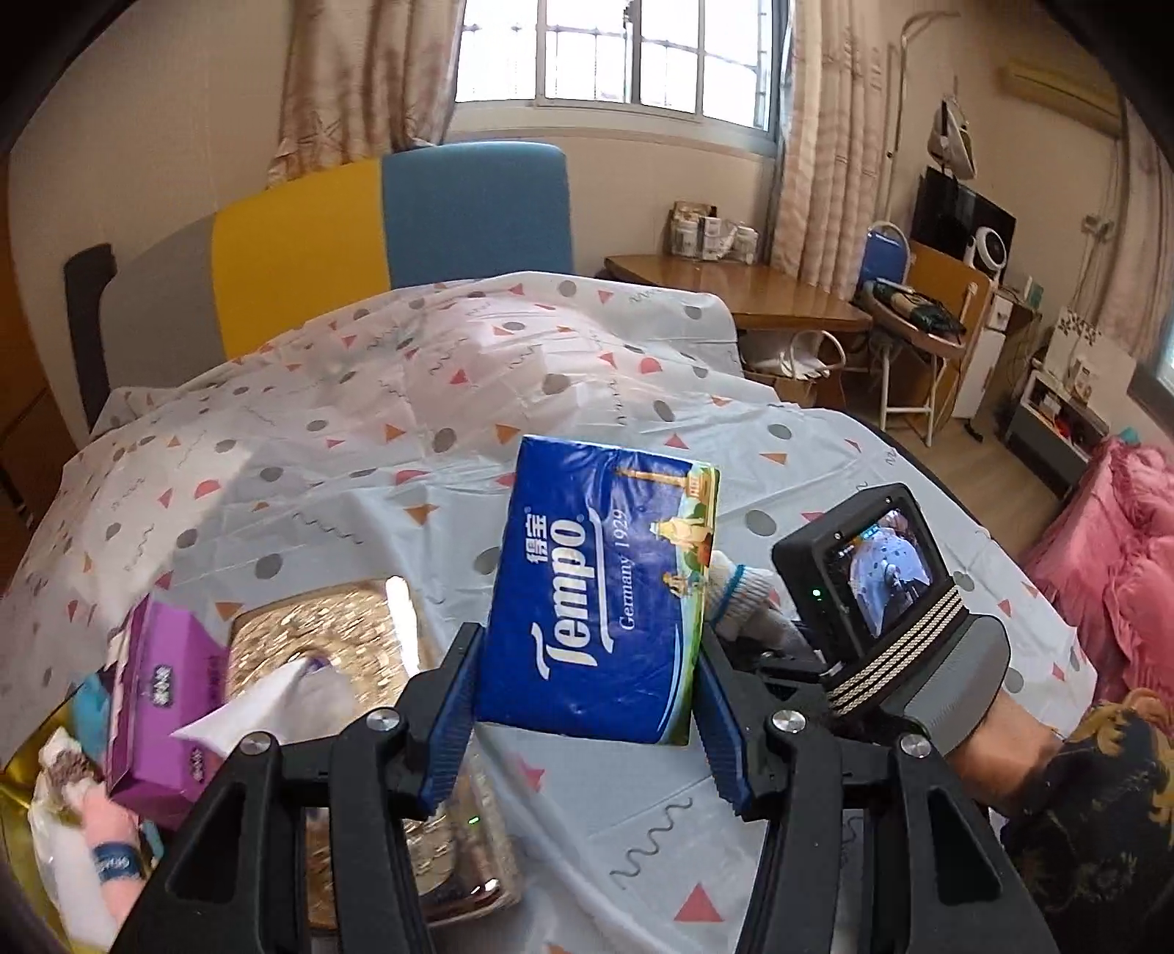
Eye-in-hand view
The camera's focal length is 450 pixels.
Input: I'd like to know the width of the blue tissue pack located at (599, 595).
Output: From the image, the width of the blue tissue pack located at (599, 595) is estimated at 4.9 cm.
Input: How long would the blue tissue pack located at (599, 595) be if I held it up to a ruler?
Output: From one end to the other, the blue tissue pack located at (599, 595) is roughly 7.1 cm.
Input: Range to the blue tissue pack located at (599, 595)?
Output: Relative to the camera, the blue tissue pack located at (599, 595) sits at a depth of 10.3 cm.
